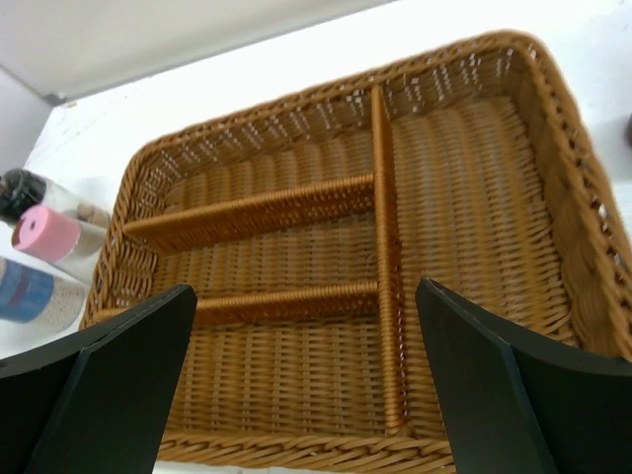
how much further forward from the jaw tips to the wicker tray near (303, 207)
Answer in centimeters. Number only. 15
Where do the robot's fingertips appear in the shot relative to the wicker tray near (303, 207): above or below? below
